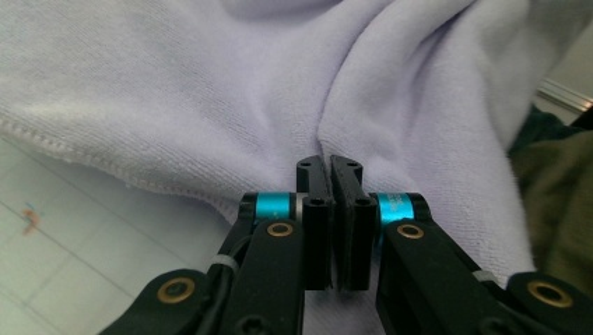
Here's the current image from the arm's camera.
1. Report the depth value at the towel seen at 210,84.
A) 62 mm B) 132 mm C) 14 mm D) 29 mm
B)
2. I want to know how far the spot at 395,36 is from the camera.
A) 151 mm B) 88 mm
A)
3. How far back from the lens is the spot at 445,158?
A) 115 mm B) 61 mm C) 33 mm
A)
